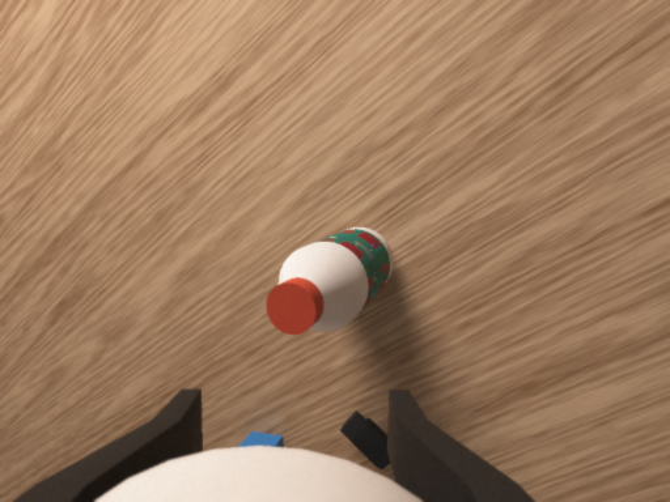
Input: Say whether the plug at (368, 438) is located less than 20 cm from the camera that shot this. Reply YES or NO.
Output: NO.
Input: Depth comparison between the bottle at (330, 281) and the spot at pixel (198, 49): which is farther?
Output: The spot at pixel (198, 49).
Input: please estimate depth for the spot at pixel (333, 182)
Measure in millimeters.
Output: Roughly 366 mm.
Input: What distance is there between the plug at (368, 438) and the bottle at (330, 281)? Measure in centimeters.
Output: Roughly 19.5 cm.
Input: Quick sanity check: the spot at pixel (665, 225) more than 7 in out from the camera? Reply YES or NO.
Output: YES.
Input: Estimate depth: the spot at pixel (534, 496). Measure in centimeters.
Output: Roughly 35.4 cm.
